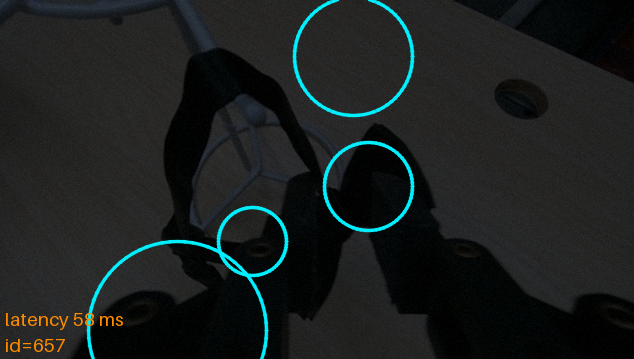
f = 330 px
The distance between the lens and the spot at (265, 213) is 0.274 m.
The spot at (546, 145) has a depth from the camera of 0.291 m.
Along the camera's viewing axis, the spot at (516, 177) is 0.279 m out.
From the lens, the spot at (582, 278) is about 0.241 m away.
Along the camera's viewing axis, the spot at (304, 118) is 0.314 m out.
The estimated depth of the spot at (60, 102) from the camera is 0.337 m.
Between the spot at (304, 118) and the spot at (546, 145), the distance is 0.222 m.
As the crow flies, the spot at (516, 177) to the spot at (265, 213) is 0.218 m.
